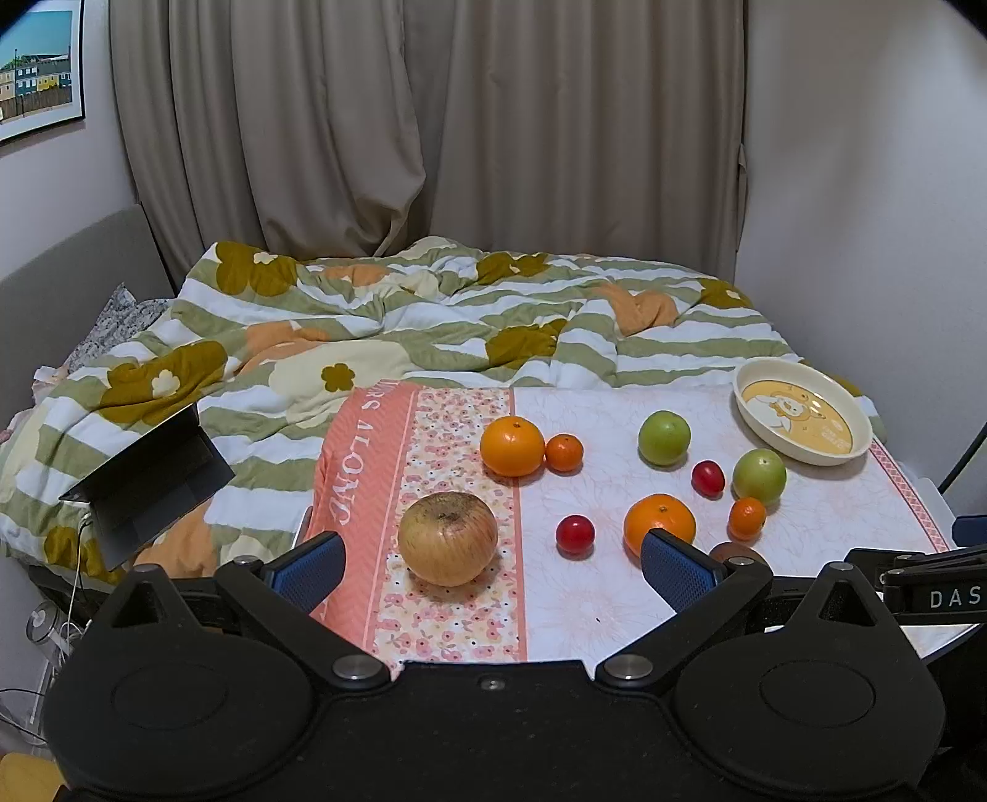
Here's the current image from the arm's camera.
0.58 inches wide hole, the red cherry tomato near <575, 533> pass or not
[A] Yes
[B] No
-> [B] No
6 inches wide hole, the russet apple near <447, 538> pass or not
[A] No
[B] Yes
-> [B] Yes
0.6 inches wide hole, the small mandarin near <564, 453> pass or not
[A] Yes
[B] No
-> [B] No
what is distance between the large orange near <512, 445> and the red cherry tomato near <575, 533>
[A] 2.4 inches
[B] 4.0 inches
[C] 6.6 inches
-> [B] 4.0 inches
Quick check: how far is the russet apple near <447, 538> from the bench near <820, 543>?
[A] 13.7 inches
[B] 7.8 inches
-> [A] 13.7 inches
